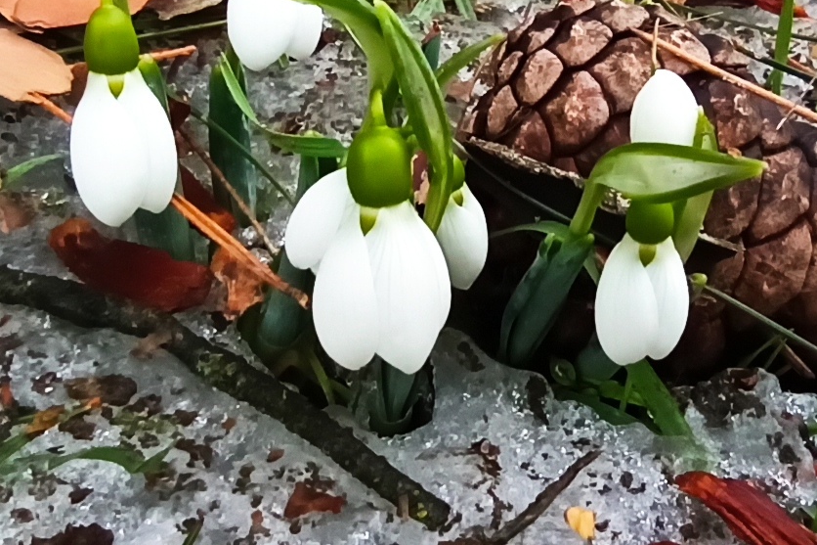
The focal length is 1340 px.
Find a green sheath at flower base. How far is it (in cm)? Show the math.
Pixel: (379, 167)
Edges: (376, 126), (382, 206)
Size in the image = sqrt((382 - 376)**2 + (206 - 126)**2) = 80 px
Real size ~ 1.1 cm
Distance = focal length * real size / size in the image = 1340 * 1.1 / 80 = 18.4 cm
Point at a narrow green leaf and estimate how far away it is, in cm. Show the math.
Pixel: (422, 111)
Edges: (387, 5), (438, 226)
Size in the image = sqrt((438 - 387)**2 + (226 - 5)**2) = 227 px
Real size ~ 3.2 cm
Distance = focal length * real size / size in the image = 1340 * 3.2 / 227 = 18.9 cm
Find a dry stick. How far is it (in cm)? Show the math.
Pixel: (229, 188)
Edges: (180, 127), (279, 252)
Size in the image = sqrt((279 - 180)**2 + (252 - 127)**2) = 159 px
Real size ~ 3.0 cm
Distance = focal length * real size / size in the image = 1340 * 3.0 / 159 = 25.3 cm
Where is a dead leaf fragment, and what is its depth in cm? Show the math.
Pixel: (130, 268)
Edges: (50, 239), (206, 295)
Size in the image = sqrt((206 - 50)**2 + (295 - 239)**2) = 166 px
Real size ~ 3.0 cm
Distance = focal length * real size / size in the image = 1340 * 3.0 / 166 = 24.2 cm
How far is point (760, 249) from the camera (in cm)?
24.1
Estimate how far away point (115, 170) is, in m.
0.201
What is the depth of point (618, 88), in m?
0.243
